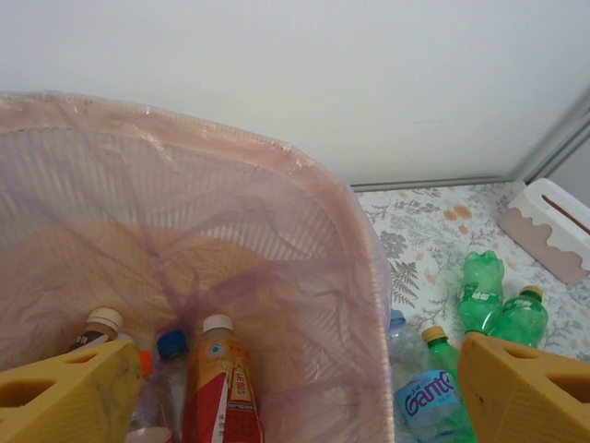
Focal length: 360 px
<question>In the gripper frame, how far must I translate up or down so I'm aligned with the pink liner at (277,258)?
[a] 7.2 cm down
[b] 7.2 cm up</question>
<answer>a</answer>
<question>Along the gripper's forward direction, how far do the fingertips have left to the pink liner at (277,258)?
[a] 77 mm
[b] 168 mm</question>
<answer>b</answer>
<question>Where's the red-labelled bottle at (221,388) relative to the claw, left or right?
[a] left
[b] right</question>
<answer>a</answer>
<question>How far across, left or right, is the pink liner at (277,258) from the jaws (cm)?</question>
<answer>1.4 cm to the left</answer>
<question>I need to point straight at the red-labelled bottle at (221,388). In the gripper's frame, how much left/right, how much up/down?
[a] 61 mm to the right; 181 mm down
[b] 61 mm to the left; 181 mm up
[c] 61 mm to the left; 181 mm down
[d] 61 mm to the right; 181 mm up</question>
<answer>c</answer>
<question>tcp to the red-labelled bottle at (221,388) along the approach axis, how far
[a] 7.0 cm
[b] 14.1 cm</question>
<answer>b</answer>
